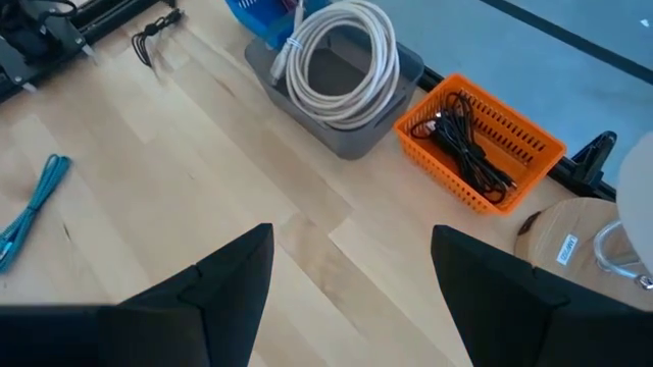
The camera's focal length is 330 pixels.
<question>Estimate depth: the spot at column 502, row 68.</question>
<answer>147.8 cm</answer>
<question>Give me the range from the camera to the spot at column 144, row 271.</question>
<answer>40.0 cm</answer>
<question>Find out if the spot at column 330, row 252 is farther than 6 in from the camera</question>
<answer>Yes</answer>
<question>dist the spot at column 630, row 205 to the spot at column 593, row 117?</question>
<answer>148.8 cm</answer>
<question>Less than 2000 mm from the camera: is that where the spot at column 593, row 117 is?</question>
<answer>Yes</answer>
